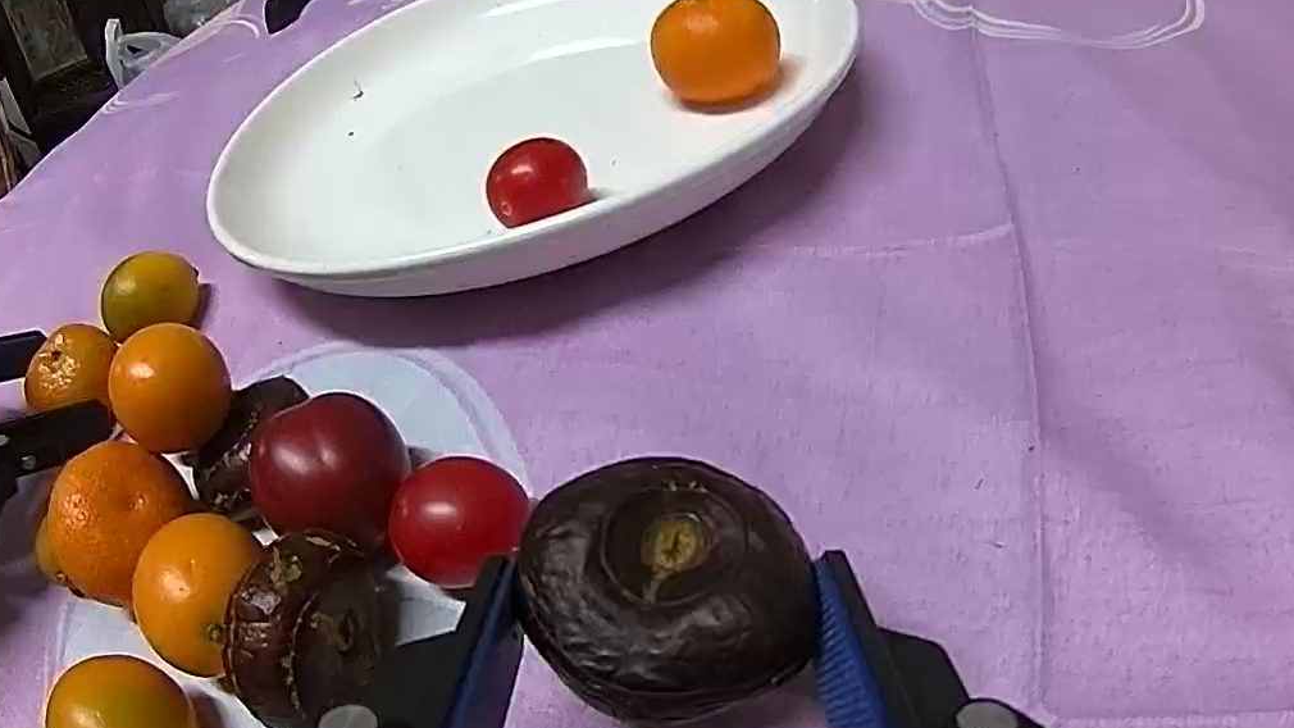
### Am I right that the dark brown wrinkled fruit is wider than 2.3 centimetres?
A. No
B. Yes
B

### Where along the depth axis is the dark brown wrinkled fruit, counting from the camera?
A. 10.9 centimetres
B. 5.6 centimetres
A

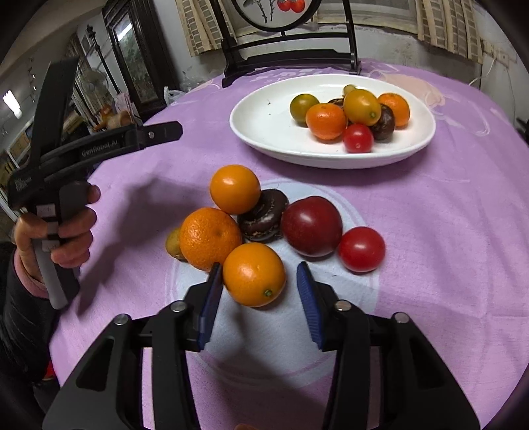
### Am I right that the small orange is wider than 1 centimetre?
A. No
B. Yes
B

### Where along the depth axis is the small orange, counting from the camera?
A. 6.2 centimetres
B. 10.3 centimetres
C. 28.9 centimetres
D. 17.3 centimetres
B

